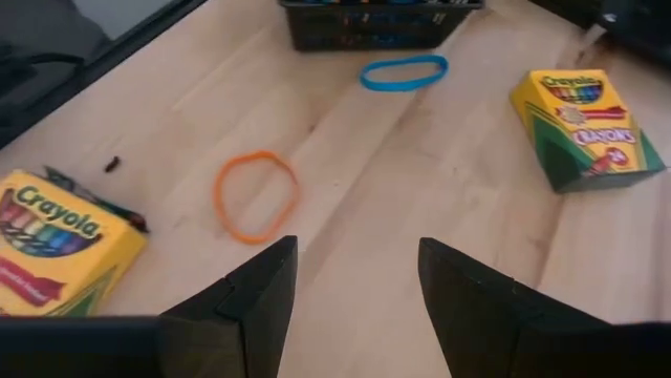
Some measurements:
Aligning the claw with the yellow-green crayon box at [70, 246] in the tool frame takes 14cm left and 3cm down.
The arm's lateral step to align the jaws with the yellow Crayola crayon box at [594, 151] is 18cm right.
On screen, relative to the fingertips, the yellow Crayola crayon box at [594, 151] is higher.
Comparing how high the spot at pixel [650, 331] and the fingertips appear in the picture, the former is lower.
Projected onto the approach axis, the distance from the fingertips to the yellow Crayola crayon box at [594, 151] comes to 14cm.
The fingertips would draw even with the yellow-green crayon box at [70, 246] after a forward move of 5cm.
